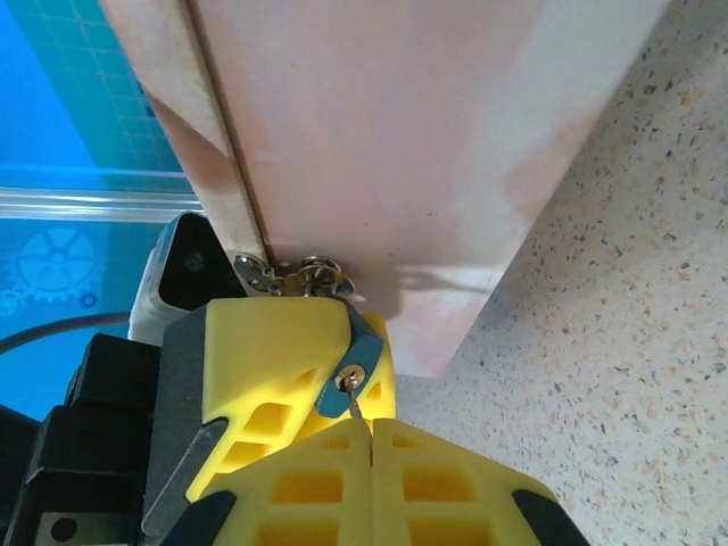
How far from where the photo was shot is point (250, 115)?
0.261ft

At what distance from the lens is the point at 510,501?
2.41 inches

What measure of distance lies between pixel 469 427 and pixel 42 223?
83.1 centimetres

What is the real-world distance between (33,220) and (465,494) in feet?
3.093

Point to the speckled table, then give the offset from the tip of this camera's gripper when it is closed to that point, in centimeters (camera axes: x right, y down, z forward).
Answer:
(614, 342), offset (9.2, -1.0, 7.3)

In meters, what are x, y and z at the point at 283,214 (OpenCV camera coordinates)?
(-0.019, -0.015, 0.106)

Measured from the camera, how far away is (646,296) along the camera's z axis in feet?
0.500

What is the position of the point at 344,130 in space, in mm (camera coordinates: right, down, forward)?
(-4, -27, 82)

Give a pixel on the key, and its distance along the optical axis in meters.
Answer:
[354, 403], 0.115 meters

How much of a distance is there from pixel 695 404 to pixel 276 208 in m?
0.137

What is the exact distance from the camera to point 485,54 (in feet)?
0.220

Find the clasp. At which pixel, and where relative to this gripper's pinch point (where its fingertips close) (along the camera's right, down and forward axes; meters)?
(290,274), offset (-0.022, -0.035, 0.032)

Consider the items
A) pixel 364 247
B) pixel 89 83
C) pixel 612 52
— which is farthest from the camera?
pixel 89 83

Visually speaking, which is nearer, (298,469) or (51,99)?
(298,469)

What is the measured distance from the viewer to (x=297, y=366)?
0.340 feet

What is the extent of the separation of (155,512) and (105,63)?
2.023 ft

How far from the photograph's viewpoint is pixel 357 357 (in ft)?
0.358

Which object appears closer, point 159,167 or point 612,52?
point 612,52

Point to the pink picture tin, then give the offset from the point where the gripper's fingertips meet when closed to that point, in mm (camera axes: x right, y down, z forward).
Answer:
(387, 137), offset (3, -61, -10)

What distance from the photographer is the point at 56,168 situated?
0.733 metres

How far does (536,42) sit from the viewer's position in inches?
2.56
